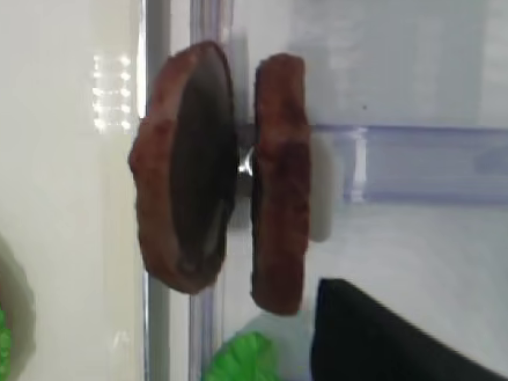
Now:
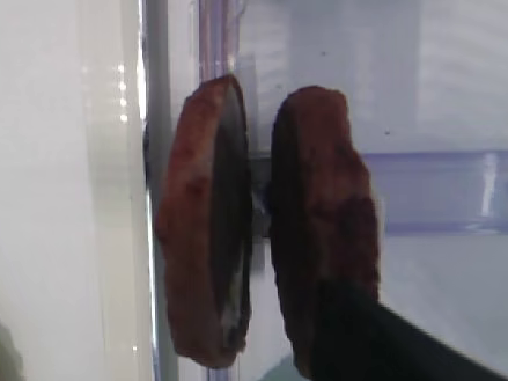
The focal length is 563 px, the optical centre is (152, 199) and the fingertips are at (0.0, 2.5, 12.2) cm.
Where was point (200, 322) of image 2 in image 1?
[162, 242]
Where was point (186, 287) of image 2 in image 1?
[151, 211]
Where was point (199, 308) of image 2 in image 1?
[161, 230]
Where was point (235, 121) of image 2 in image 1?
[218, 84]
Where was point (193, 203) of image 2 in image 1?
[159, 140]
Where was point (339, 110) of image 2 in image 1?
[295, 72]
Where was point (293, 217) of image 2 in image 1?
[255, 166]
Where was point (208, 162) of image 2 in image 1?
[175, 108]
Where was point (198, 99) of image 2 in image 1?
[177, 58]
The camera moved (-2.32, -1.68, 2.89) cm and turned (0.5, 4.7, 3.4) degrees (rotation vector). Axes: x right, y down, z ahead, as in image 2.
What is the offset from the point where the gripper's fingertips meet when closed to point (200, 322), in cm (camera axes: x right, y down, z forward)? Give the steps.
Match in image 1: (162, 242)
Lens distortion: small
With the camera's turn undone = (162, 242) rotated by (-0.5, -4.7, -3.4) degrees = (118, 248)
Parallax in x = 118 - 200 = -82 px
Pixels from centre = 118 - 152 = -34 px
Depth = (focal length * move right - pixels from centre * move ahead) / parallax = (563 * (-2.32) - (-34) * 2.89) / (-82) = (-1306.16 - (-98.26)) / (-82) = -1207.9 / (-82) = 14.7 cm
Right of the camera = (x - centre x) * depth / focal length = (200 - 152) * 14.7 / 563 = 1.3 cm
Down from the camera = (y - centre y) * depth / focal length = (322 - 199) * 14.7 / 563 = 3.2 cm
From the fingertips = (right, down, depth) - fingertips = (1.3, 3.2, 14.7) - (0.0, 2.5, 12.2) = (1.3, 0.7, 2.5) cm
Between the fingers? no
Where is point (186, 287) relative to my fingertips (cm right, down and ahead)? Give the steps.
Match in image 1: (151, 211)
Lens distortion: small
With the camera's turn undone = (151, 211) rotated by (-0.5, -4.7, -3.4) degrees = (106, 217)
Parallax in x = 106 - 186 = -80 px
Pixels from centre = 106 - 152 = -46 px
Depth = (focal length * move right - pixels from centre * move ahead) / parallax = (563 * (-2.32) - (-46) * 2.89) / (-80) = (-1306.16 - (-132.94)) / (-80) = -1173.22 / (-80) = 14.7 cm
Right of the camera = (x - centre x) * depth / focal length = (186 - 152) * 14.7 / 563 = 0.9 cm
Down from the camera = (y - centre y) * depth / focal length = (287 - 199) * 14.7 / 563 = 2.3 cm
From the fingertips = (right, down, depth) - fingertips = (0.9, 2.3, 14.7) - (0.0, 2.5, 12.2) = (0.9, -0.2, 2.5) cm
Between the fingers? no
